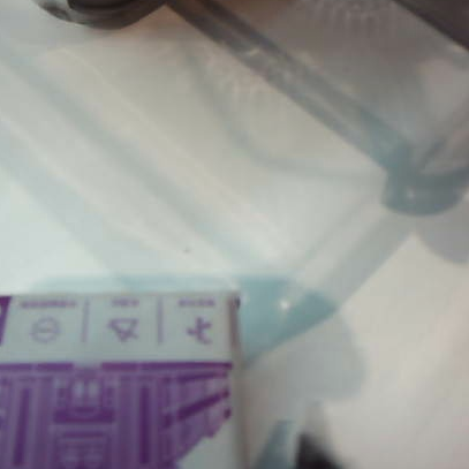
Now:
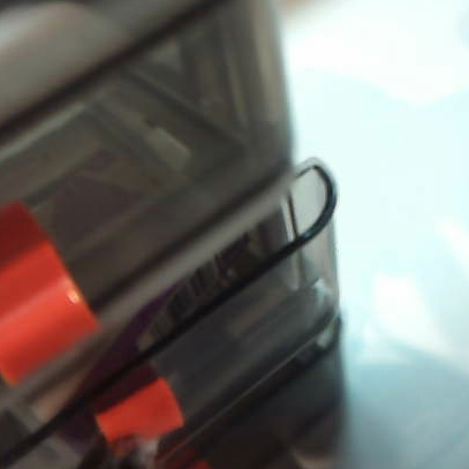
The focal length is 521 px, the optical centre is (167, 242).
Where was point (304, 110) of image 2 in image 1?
out of view
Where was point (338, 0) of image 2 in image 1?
out of view
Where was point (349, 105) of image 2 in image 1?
out of view
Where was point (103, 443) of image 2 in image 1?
on the gripper
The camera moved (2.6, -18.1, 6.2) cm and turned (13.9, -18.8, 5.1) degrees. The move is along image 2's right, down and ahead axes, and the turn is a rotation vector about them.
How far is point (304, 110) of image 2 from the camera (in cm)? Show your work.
In image 1: out of view, so can't triangulate
Estimated depth ≈ 28.6 cm
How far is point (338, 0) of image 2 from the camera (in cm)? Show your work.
In image 1: out of view, so can't triangulate
Estimated depth ≈ 34.8 cm
